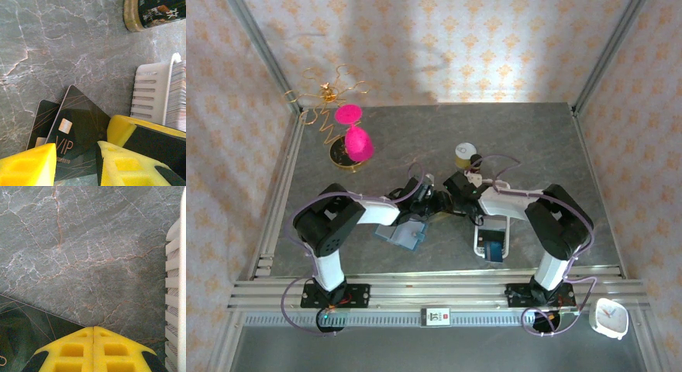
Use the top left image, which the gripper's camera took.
Compute the up-down displacement of the yellow-rimmed can seen at (157, 13) from the gripper's pointing axis in the gripper's frame.
A) 7.7 cm up
B) 7.7 cm down
A) 7.7 cm up
If the hand keeps moving straight where it points, how far until the fingertips are level with the white slotted tray seen at (149, 93)?
A) 8.3 cm
B) 15.5 cm
C) 29.0 cm
D) 53.9 cm
A) 8.3 cm
State whether the white slotted tray seen at (149, 93) appears left or right of the gripper.
A) right
B) left
A) right
Could you work out how far sideways the hand needs to shift to line up with the yellow-rimmed can seen at (157, 13)?
A) 7.4 cm to the right
B) 7.4 cm to the left
A) 7.4 cm to the right
How far ahead of your fingertips is the yellow-rimmed can seen at (157, 13), counting only the way the gripper faces?
A) 17.3 cm
B) 8.9 cm
C) 4.5 cm
B) 8.9 cm
